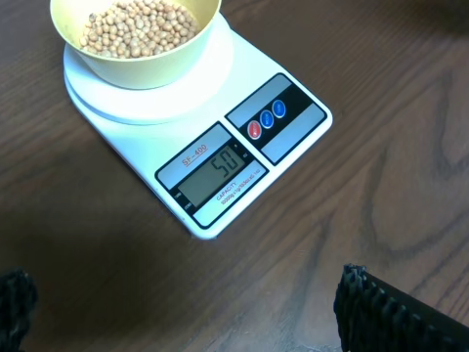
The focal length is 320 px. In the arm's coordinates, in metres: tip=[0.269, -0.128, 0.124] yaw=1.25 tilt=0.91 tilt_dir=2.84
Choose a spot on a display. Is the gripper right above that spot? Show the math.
Display: at (223, 164)
Going straight down, the gripper lands at: (191, 312)
Error right in the picture ≈ 0.024 m
Error up in the picture ≈ 0.100 m
Picture right, in the arm's axes = (cos(yaw), sin(yaw)) = (cos(1.25), sin(1.25)) = (0.315, 0.949)
Picture up, in the arm's axes = (-sin(yaw), cos(yaw)) = (-0.949, 0.315)
Move = error right × picture right + error up × picture up = 0.024 × (0.315, 0.949) + 0.100 × (-0.949, 0.315) = (-0.087, 0.054) m
Goal = tip + move = (0.269, -0.128) + (-0.087, 0.054) = (0.182, -0.074) m
Length of the move = √((-0.087)² + 0.054²) = 0.102 m
Lined up (within 0.02 m)? 0.102 ≥ 0.02, so no
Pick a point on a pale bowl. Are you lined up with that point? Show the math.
Pale bowl: at (166, 68)
Going straight down, the gripper lands at: (191, 312)
Error right in the picture ≈ -0.015 m
Error up in the picture ≈ 0.148 m
Picture right, in the arm's axes = (cos(yaw), sin(yaw)) = (cos(1.25), sin(1.25)) = (0.315, 0.949)
Picture up, in the arm's axes = (-sin(yaw), cos(yaw)) = (-0.949, 0.315)
Move = error right × picture right + error up × picture up = -0.015 × (0.315, 0.949) + 0.148 × (-0.949, 0.315) = (-0.145, 0.032) m
Goal = tip + move = (0.269, -0.128) + (-0.145, 0.032) = (0.124, -0.096) m
Length of the move = √((-0.145)² + 0.032²) = 0.148 m
Lined up (within 0.02 m)? 0.148 ≥ 0.02, so no
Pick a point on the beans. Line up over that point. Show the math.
Beans: at (135, 22)
Going straight down, the gripper lands at: (191, 312)
Error right in the picture ≈ -0.044 m
Error up in the picture ≈ 0.213 m
Picture right, in the arm's axes = (cos(yaw), sin(yaw)) = (cos(1.25), sin(1.25)) = (0.315, 0.949)
Picture up, in the arm's axes = (-sin(yaw), cos(yaw)) = (-0.949, 0.315)
Move = error right × picture right + error up × picture up = -0.044 × (0.315, 0.949) + 0.213 × (-0.949, 0.315) = (-0.216, 0.025) m
Goal = tip + move = (0.269, -0.128) + (-0.216, 0.025) = (0.053, -0.103) m
Length of the move = √((-0.216)² + 0.025²) = 0.217 m
Lined up to begin with (within 0.02 m)? 0.217 ≥ 0.02, so no
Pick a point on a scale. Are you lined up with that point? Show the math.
Scale: at (117, 106)
Going straight down, the gripper lands at: (191, 312)
Error right in the picture ≈ -0.054 m
Error up in the picture ≈ 0.141 m
Picture right, in the arm's axes = (cos(yaw), sin(yaw)) = (cos(1.25), sin(1.25)) = (0.315, 0.949)
Picture up, in the arm's axes = (-sin(yaw), cos(yaw)) = (-0.949, 0.315)
Move = error right × picture right + error up × picture up = -0.054 × (0.315, 0.949) + 0.141 × (-0.949, 0.315) = (-0.151, -0.007) m
Goal = tip + move = (0.269, -0.128) + (-0.151, -0.007) = (0.118, -0.135) m
Length of the move = √((-0.151)² + (-0.007)²) = 0.151 m
Lined up (within 0.02 m)? 0.151 ≥ 0.02, so no
